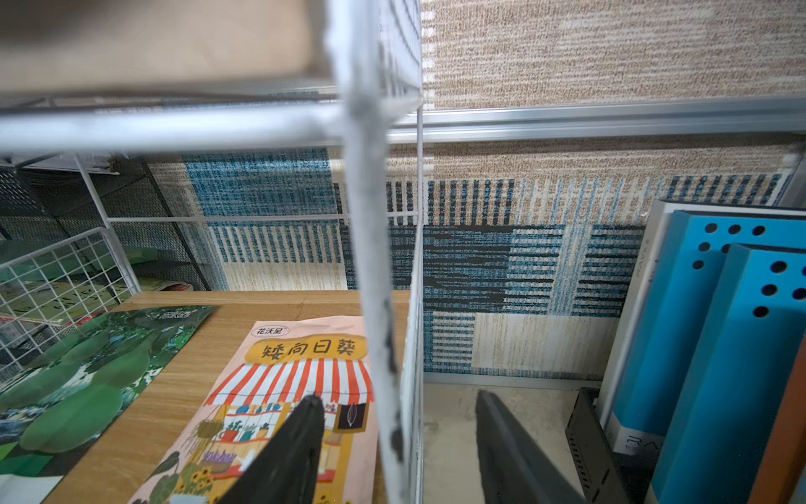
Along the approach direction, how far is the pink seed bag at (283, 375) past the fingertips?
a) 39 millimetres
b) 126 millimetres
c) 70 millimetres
c
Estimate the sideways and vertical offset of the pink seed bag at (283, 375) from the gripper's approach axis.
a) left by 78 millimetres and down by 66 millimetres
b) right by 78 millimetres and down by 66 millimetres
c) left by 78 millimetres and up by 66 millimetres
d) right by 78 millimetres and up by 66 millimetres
a
